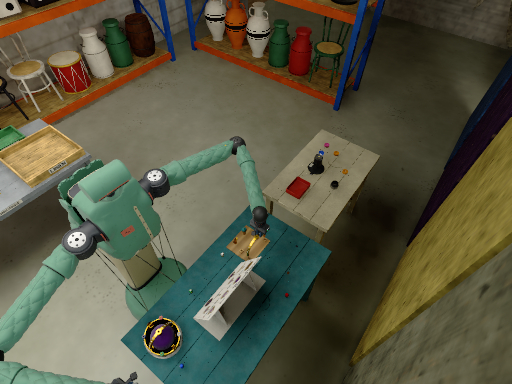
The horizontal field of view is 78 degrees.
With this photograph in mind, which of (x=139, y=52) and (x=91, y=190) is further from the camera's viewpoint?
(x=139, y=52)

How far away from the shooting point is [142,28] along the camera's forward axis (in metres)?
4.481

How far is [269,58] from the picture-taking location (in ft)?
15.299

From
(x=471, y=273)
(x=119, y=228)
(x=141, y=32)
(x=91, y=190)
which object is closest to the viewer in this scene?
(x=471, y=273)

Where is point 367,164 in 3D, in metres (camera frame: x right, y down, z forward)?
(0.891, -0.220, 2.512)

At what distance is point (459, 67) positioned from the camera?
199.57 inches

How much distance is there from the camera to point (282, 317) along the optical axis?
5.745 feet

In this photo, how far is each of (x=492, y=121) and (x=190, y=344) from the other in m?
2.480

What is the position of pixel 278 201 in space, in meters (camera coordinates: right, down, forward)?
(0.162, 0.068, 2.265)

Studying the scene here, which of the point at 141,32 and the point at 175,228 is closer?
the point at 175,228

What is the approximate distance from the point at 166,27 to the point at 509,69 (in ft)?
13.907

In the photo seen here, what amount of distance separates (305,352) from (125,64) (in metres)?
4.417

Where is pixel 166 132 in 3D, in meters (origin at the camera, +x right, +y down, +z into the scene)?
(-1.125, -0.748, 3.950)

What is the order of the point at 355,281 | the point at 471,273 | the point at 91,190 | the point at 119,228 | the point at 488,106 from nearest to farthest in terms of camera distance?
the point at 471,273, the point at 91,190, the point at 119,228, the point at 355,281, the point at 488,106

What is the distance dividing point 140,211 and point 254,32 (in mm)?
3749

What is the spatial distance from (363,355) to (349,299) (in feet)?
2.048

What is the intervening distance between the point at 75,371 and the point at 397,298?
2308mm

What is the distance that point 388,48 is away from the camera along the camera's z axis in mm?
5428

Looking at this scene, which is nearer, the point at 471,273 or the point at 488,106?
the point at 471,273

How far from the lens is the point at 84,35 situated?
4.003 m

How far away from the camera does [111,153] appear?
145.63 inches

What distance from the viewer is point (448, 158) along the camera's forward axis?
3.744 m

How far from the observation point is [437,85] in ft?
15.512
